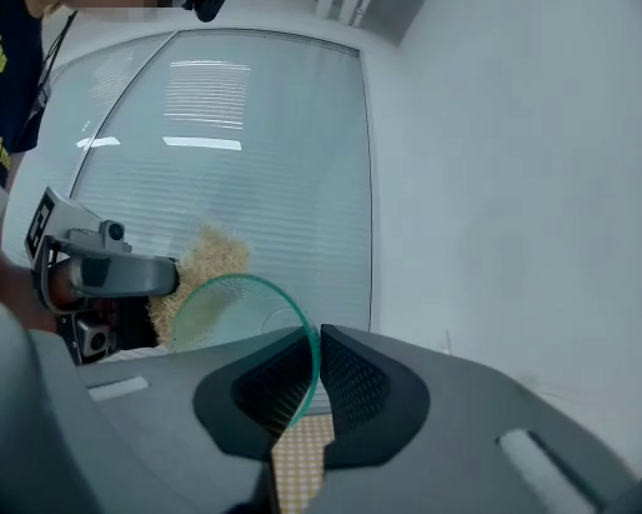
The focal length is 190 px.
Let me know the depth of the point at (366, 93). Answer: 25.3 in
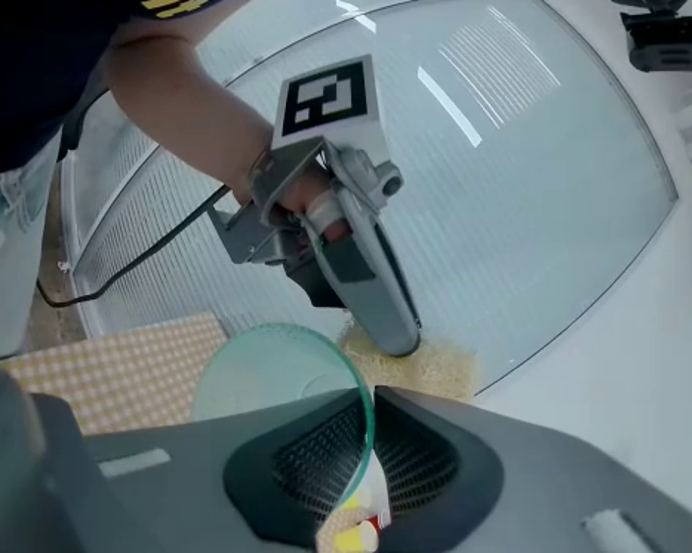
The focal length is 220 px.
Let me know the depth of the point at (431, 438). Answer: 2.5 in
